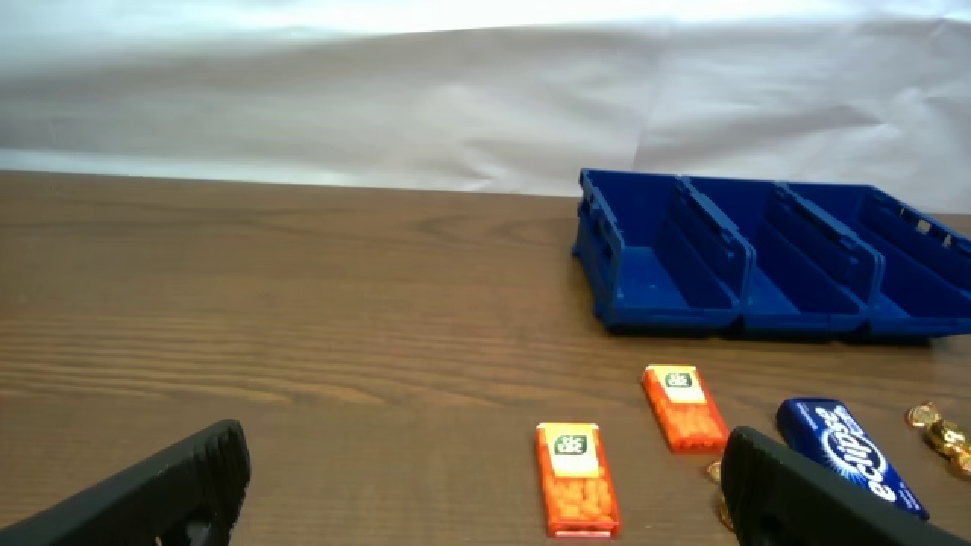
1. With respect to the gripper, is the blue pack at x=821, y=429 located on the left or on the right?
Right
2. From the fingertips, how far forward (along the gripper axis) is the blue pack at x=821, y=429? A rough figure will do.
~0.16 metres
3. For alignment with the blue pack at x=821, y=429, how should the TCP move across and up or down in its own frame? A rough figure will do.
Right 0.20 metres, down 0.14 metres
